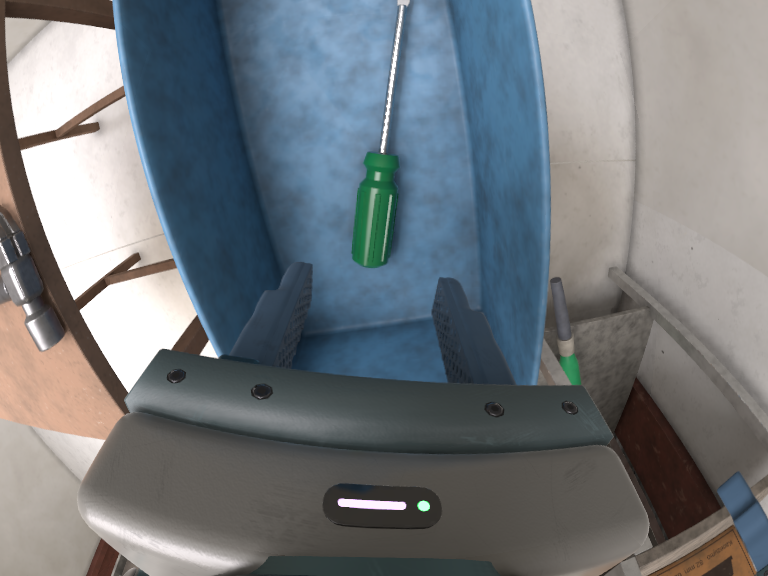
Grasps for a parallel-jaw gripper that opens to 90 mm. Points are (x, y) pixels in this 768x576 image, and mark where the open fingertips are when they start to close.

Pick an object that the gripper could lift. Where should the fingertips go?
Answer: [[344, 203], [407, 210]]

